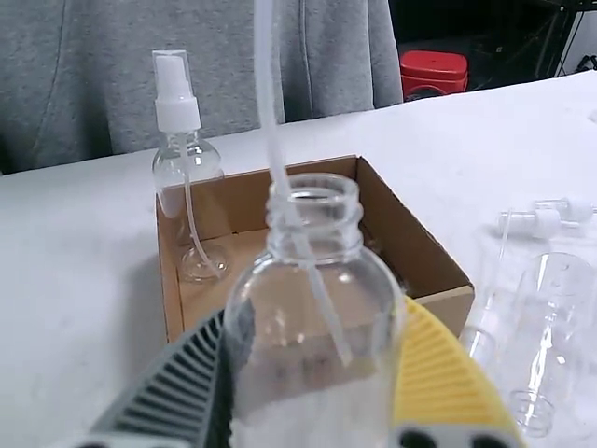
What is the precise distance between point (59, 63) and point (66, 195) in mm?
132

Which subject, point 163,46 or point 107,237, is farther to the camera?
point 163,46

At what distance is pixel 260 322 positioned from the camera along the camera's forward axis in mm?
125

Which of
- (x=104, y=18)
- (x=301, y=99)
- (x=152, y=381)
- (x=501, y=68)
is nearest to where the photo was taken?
(x=152, y=381)

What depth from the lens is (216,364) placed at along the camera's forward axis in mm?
123

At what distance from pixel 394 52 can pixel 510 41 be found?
1.62 m

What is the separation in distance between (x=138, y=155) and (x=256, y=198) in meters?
0.20

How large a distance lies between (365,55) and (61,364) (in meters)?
0.43

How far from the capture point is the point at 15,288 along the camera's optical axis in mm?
303

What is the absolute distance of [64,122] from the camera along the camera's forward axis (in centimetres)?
44.9

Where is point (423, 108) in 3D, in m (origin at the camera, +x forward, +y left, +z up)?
(0.540, -0.159, 0.148)

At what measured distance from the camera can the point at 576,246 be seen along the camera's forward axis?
324 mm

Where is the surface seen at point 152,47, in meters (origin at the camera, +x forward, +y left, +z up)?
(0.421, 0.145, 0.177)

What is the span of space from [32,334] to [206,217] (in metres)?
0.13

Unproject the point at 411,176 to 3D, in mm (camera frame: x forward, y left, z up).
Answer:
(411, -111, 46)

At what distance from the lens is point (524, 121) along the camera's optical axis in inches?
19.78

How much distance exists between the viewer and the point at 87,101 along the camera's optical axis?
0.44 m

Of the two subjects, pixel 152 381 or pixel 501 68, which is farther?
pixel 501 68

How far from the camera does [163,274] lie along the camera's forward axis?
9.83 inches

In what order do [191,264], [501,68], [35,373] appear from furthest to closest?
1. [501,68]
2. [191,264]
3. [35,373]

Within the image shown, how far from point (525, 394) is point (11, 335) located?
12.21 inches

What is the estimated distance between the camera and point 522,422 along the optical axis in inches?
8.55

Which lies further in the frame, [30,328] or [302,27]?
[302,27]
